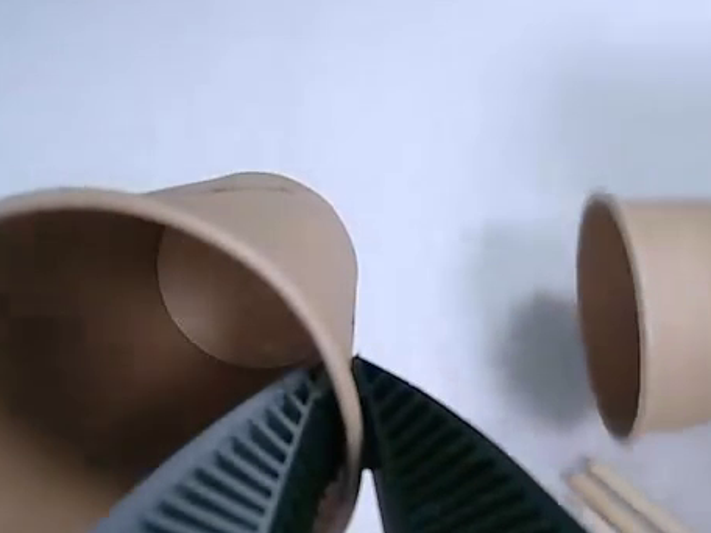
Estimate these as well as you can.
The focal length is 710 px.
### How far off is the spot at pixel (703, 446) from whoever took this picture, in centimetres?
Around 21.0 cm.

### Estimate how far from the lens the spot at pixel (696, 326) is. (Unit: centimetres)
About 16.0 cm.

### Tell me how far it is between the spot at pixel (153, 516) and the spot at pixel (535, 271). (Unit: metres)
About 0.165 m.

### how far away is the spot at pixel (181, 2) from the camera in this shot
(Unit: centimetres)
Somewhere near 29.6 cm.

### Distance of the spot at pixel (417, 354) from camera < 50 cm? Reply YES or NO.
YES.

